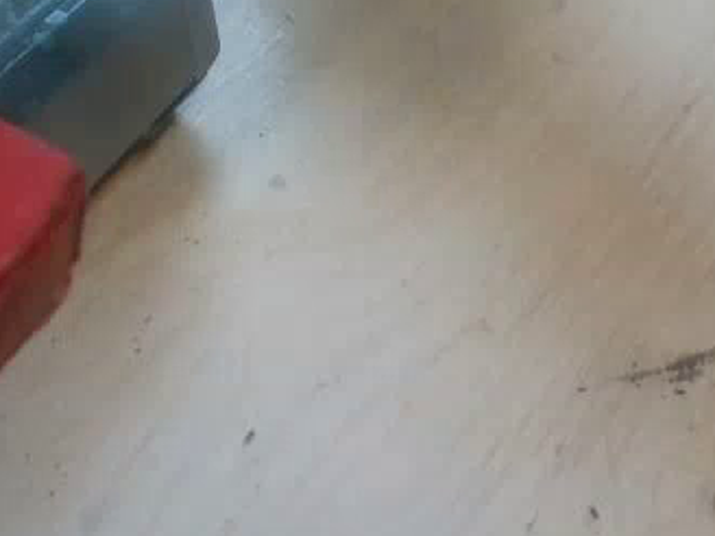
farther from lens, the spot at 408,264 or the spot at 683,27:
The spot at 683,27
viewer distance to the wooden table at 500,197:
38.6cm
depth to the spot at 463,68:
41.9cm
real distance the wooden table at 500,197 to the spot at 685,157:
6.5cm
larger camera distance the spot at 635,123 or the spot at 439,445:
The spot at 635,123
